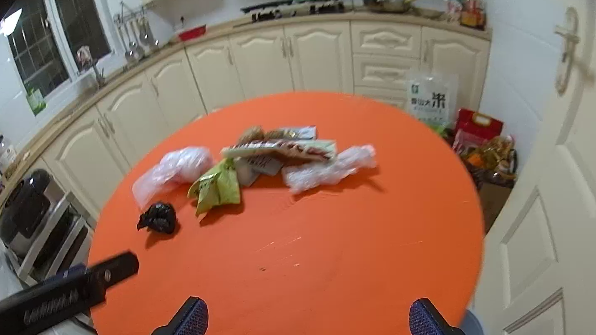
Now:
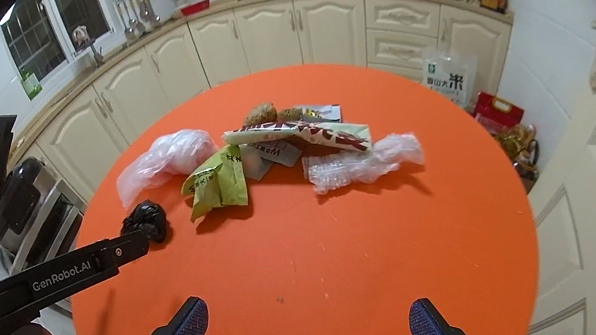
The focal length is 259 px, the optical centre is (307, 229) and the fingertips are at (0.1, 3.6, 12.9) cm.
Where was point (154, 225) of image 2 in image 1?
[166, 219]
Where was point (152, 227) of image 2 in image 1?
[164, 221]
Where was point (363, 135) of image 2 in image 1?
[330, 148]
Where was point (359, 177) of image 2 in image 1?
[325, 180]
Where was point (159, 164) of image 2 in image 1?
[170, 173]
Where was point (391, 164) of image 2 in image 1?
[350, 169]
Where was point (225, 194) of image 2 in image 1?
[222, 195]
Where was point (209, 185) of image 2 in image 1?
[210, 188]
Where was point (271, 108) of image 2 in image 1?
[259, 129]
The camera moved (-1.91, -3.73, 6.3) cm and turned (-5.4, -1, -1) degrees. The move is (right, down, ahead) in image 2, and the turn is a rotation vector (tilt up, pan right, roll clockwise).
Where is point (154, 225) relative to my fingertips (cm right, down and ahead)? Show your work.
In image 1: (166, 219)
Lens distortion: noticeable, but triangulation still works here
With the camera's turn undone = (166, 219) rotated by (5.4, 1, 1) degrees = (171, 192)
Shift in y = 192 - 225 = -33 px
Pixels from centre = 192 - 229 = -37 px
Depth = (focal length * move down - pixels from centre * move ahead) / shift = (259 * (-3.73) - (-37) * 6.3) / (-33) = (-966.07 - (-233.1)) / (-33) = -732.97 / (-33) = 22.2 cm
Right of the camera ~ -15.0 cm
Down from the camera ~ -0.5 cm
From the fingertips = (right, down, depth) - fingertips = (-15.0, -0.5, 22.2) - (0.1, 3.6, 12.9) = (-15.1, -4.1, 9.3) cm
If I closed now, would that point be between the fingertips? no
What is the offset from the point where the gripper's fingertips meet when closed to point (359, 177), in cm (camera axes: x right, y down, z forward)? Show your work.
In image 1: (325, 180)
Lens distortion: small
With the camera's turn undone = (325, 180) rotated by (5.4, 1, 1) degrees = (331, 154)
Shift in x = 331 - 359 = -28 px
Pixels from centre = 331 - 307 = 24 px
Depth = (focal length * move right - pixels from centre * move ahead) / shift = (259 * (-1.91) - 24 * 6.3) / (-28) = (-494.69 - 151.2) / (-28) = -645.89 / (-28) = 23.1 cm
Right of the camera ~ 4.8 cm
Down from the camera ~ -4.8 cm
From the fingertips = (right, down, depth) - fingertips = (4.8, -4.8, 23.1) - (0.1, 3.6, 12.9) = (4.7, -8.4, 10.2) cm
If I closed now, would that point be between the fingertips? no
